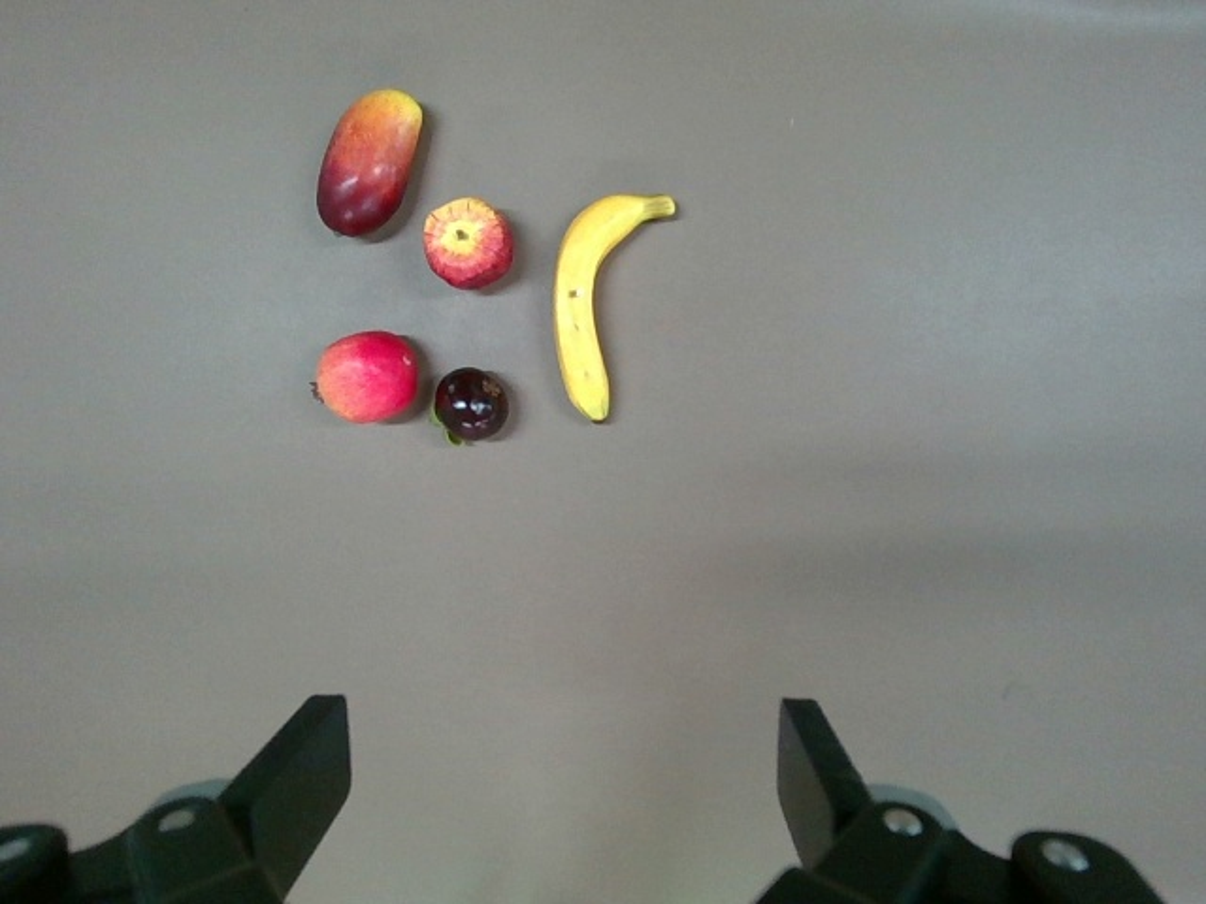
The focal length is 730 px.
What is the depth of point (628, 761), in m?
0.665
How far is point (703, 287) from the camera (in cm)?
61.6
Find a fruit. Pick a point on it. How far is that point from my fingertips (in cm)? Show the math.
Where the fingertips would meet: at (563, 736), depth ≈ 16.4 cm
Fruit: at (374, 140), depth ≈ 56.3 cm
Ahead = object depth - fingertip depth = 56.3 - 16.4 = 39.9 cm
Right of the fingertips ≈ -17.2 cm
Down from the fingertips ≈ -31.0 cm
Total distance = √(ahead² + right² + down²) = √(39.9² + (-17.2)² + (-31.0)²) = 53.4 cm
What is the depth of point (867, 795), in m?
0.116
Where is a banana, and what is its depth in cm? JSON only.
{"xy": [605, 225], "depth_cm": 58.0}
